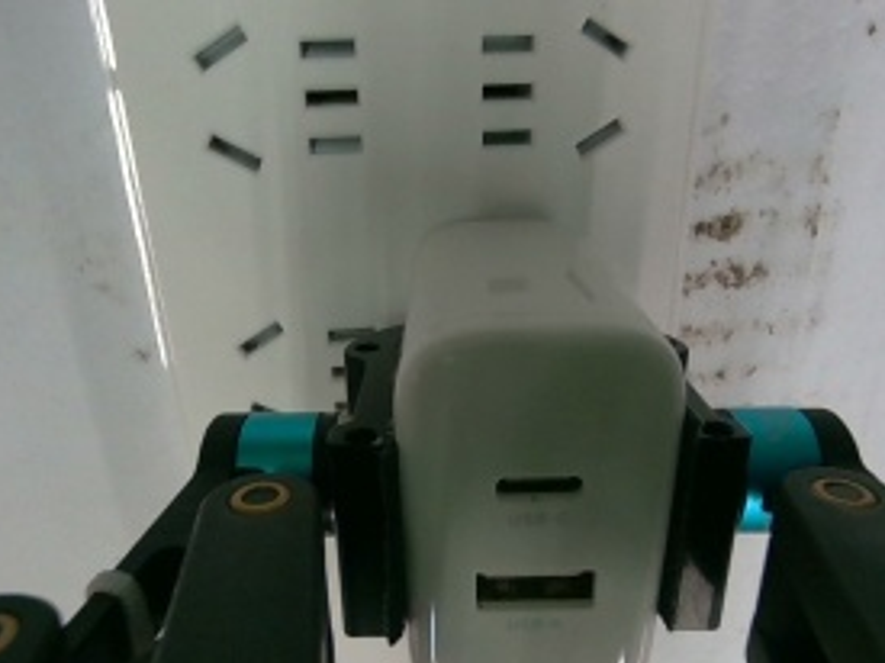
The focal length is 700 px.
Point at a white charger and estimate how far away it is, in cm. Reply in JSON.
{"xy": [539, 394], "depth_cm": 7.4}
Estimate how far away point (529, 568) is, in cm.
8.3
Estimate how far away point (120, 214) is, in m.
0.127
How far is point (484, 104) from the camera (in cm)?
10.1
